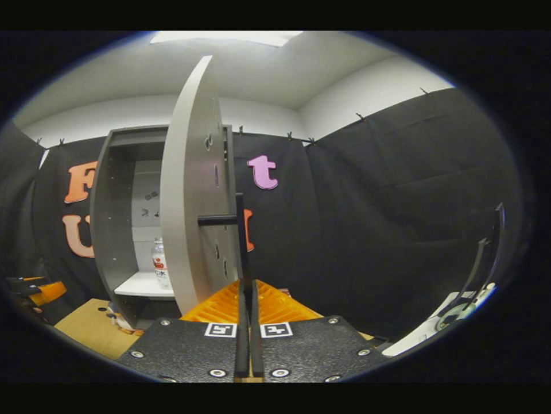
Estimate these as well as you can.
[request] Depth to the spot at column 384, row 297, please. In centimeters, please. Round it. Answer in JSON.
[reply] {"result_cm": 85}
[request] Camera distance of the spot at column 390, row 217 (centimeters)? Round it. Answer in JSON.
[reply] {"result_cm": 94}
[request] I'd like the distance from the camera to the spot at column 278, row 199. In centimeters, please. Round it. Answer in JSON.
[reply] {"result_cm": 126}
